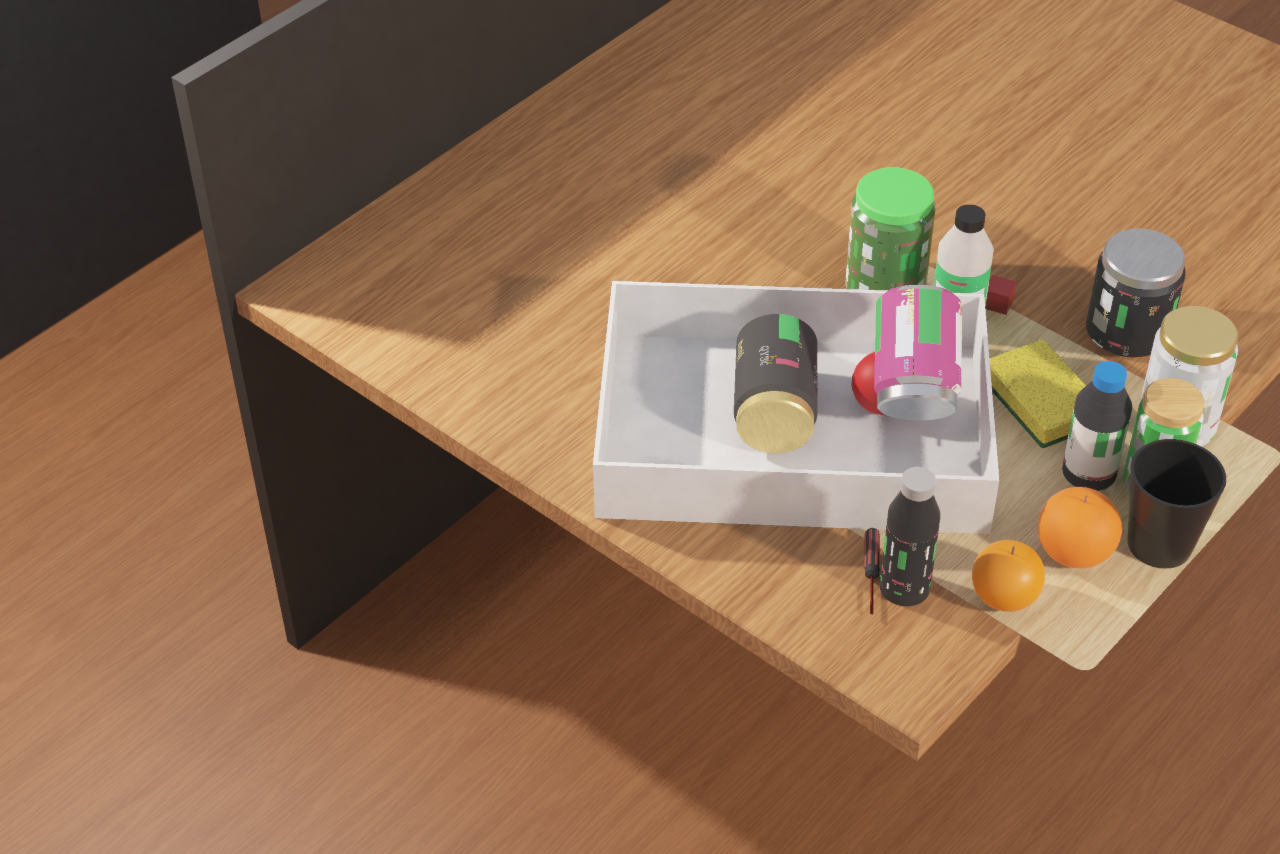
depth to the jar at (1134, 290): 6.9 ft
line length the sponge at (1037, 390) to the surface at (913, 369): 0.6 ft
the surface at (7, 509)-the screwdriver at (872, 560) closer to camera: The screwdriver at (872, 560)
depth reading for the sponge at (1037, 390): 6.9 ft
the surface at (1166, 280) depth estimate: 6.8 ft
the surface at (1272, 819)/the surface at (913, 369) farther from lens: The surface at (1272, 819)
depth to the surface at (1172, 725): 8.5 ft
